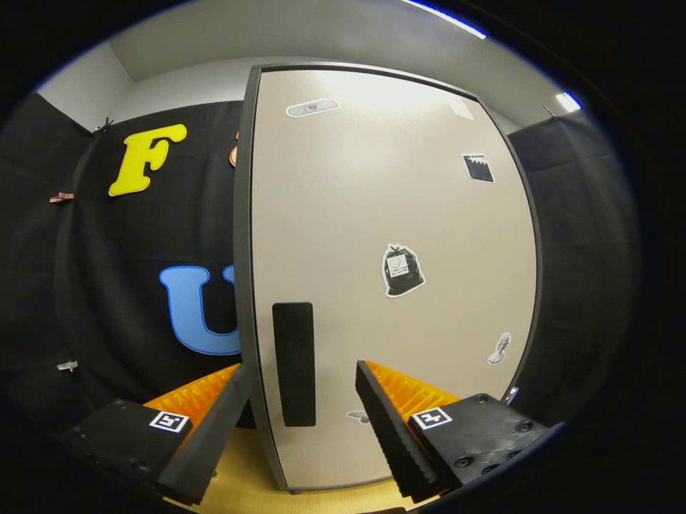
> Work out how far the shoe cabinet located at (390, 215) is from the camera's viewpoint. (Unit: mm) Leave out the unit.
209
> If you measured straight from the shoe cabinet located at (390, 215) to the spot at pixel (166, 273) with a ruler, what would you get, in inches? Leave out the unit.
24.7
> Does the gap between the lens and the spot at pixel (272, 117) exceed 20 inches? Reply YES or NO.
NO
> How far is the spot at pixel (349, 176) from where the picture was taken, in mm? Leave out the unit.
206
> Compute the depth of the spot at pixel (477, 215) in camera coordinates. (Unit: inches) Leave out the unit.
8.9
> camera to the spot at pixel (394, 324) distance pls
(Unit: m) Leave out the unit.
0.204
